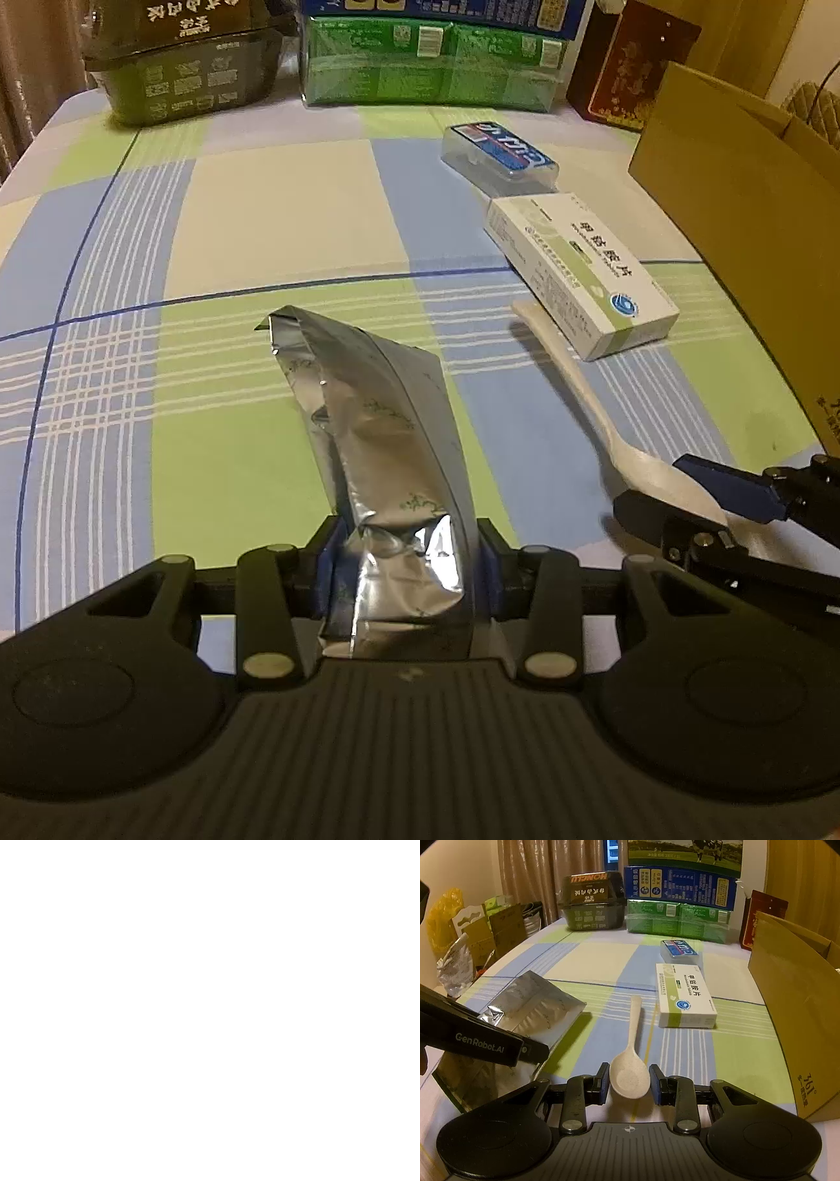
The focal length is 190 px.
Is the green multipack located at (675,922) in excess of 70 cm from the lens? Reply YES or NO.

NO

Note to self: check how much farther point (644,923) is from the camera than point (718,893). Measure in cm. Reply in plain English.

The offset in depth of point (644,923) relative to point (718,893) is 9.9 cm.

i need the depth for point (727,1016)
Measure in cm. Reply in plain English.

Looking through the camera, point (727,1016) is about 25.1 cm away.

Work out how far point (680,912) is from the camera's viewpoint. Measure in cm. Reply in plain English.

From the lens, point (680,912) is about 42.0 cm away.

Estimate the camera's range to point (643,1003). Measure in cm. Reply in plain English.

Point (643,1003) has a depth from the camera of 27.4 cm.

